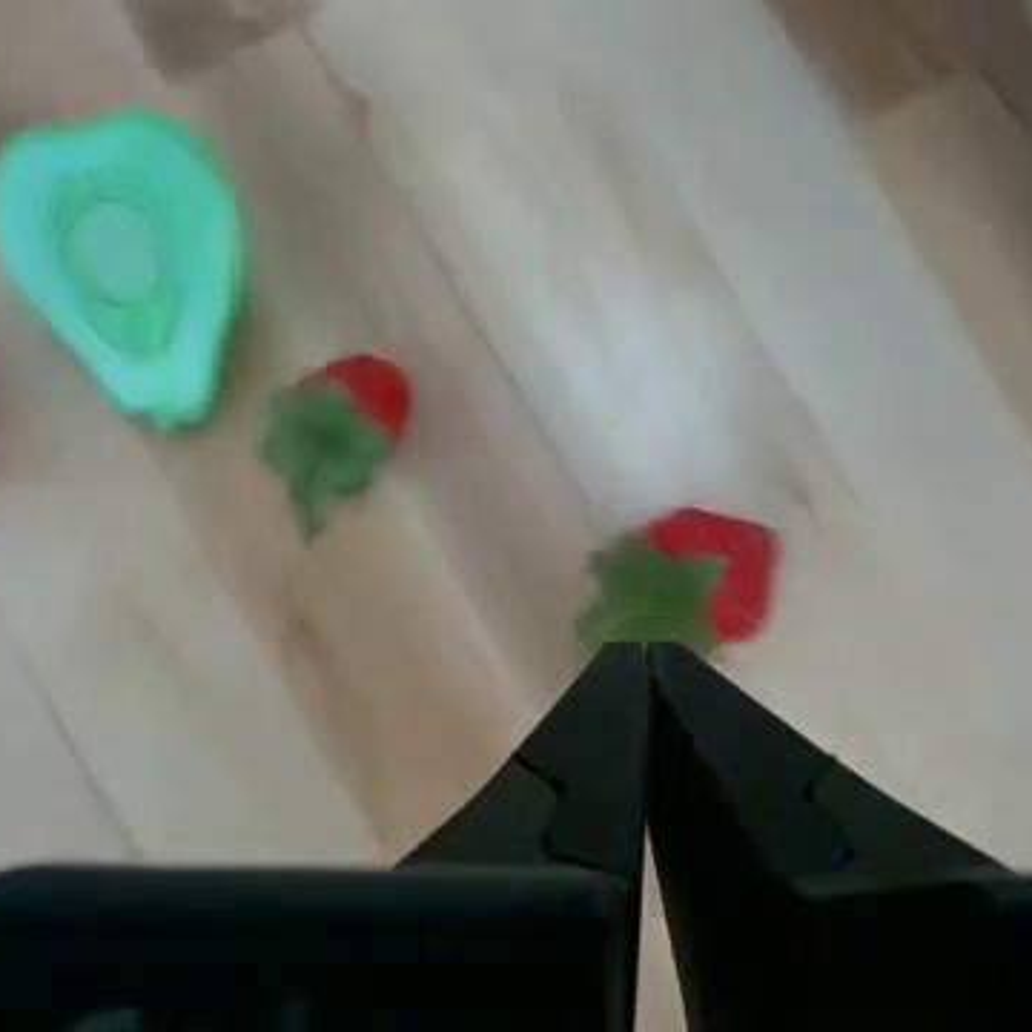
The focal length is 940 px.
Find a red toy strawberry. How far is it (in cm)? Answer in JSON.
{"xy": [342, 411], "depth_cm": 18.9}
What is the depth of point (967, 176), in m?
0.223
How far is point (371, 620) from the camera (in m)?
0.206
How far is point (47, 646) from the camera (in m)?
0.200
